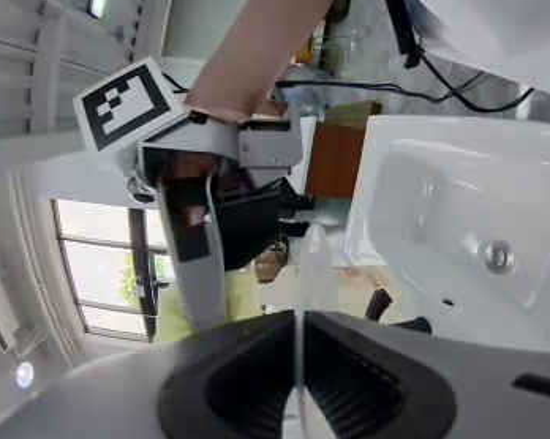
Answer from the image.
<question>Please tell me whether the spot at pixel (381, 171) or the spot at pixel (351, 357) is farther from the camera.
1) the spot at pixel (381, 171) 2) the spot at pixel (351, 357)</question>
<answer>1</answer>
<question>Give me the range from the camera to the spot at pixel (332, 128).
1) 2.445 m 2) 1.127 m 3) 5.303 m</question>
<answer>2</answer>
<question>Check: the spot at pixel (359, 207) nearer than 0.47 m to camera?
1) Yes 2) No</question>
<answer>2</answer>
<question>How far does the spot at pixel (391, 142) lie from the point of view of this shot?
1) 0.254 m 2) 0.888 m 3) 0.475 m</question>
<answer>3</answer>
